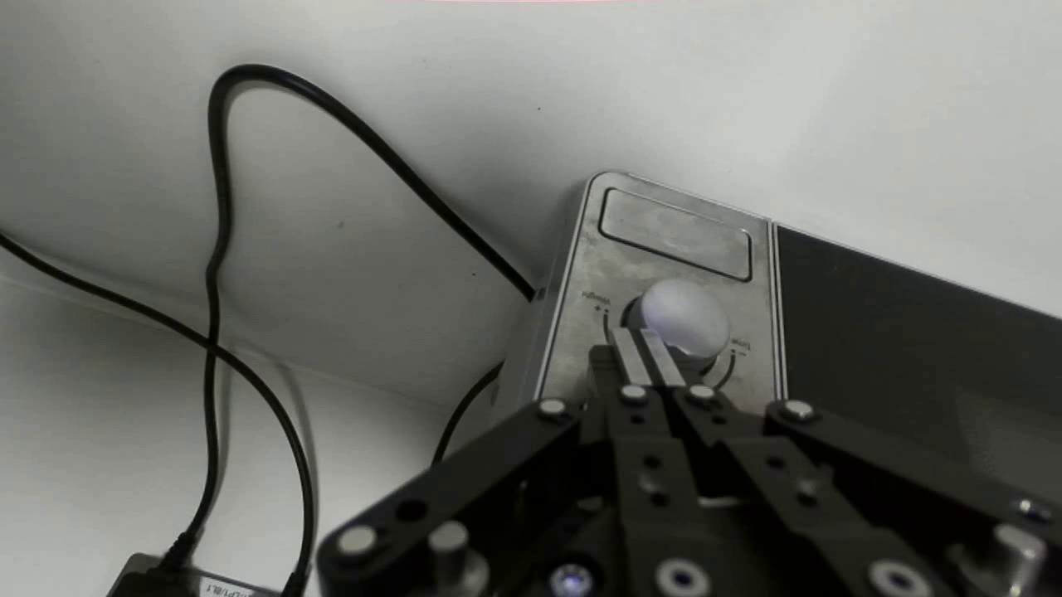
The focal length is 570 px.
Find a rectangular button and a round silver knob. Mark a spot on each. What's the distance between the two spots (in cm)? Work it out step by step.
Rectangular button: at (675, 233), depth ≈ 21.6 cm
Round silver knob: at (687, 319), depth ≈ 17.9 cm
Difference in the image plane ≈ 3.2 cm
Depth difference = 21.6 - 17.9 = 3.7 cm
Total distance = √(difference in the image plane² + depth difference²) = √(3.2² + 3.7²) = 4.9 cm
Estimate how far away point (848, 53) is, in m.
0.192
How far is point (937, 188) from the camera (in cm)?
22.4
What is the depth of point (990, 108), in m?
0.196
